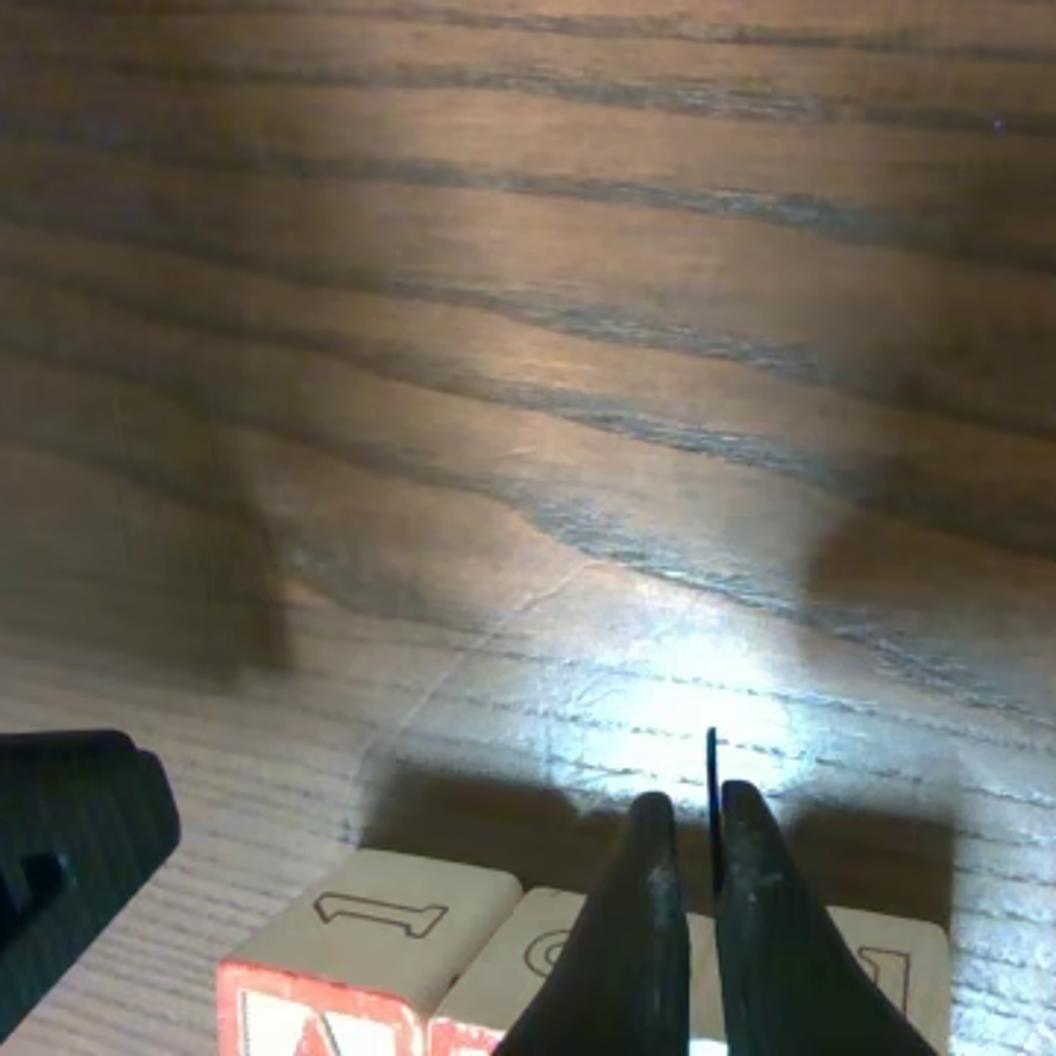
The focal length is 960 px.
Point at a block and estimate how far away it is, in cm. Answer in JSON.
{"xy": [341, 972], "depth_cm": 11.7}
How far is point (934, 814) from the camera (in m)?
0.122
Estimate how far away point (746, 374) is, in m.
0.120
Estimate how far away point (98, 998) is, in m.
0.170
